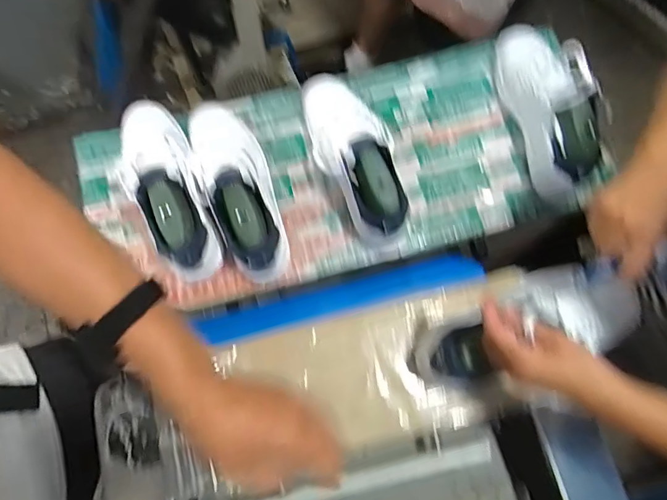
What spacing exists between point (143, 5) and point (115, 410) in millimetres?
709

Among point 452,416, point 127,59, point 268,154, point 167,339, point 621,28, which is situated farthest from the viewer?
point 621,28

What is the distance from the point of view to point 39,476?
0.505 meters

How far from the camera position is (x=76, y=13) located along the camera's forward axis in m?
0.903

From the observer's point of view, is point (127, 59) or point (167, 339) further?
point (127, 59)

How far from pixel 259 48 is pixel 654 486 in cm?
141.9

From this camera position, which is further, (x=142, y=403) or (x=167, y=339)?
(x=142, y=403)

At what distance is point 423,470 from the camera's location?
538 millimetres

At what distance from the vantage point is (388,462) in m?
0.544

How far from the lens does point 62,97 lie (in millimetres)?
1453

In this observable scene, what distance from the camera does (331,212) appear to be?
0.704 m

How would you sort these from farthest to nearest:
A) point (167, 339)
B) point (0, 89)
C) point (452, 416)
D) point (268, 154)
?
point (0, 89)
point (268, 154)
point (452, 416)
point (167, 339)

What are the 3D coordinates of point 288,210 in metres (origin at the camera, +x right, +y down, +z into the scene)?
(-0.070, -0.061, 0.710)

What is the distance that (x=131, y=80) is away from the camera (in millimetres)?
982

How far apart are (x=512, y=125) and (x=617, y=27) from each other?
1.211 meters

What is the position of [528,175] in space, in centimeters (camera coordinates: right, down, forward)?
(30.8, -11.9, 71.6)

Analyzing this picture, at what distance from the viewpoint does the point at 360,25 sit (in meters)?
1.446

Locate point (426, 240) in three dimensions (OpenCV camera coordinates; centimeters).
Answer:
(14.4, -1.5, 70.3)

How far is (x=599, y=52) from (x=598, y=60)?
0.027 meters

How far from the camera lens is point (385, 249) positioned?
67.7cm

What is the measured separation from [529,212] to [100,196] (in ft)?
2.246

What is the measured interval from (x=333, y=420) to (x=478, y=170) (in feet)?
1.443

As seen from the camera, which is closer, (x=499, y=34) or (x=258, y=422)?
(x=258, y=422)
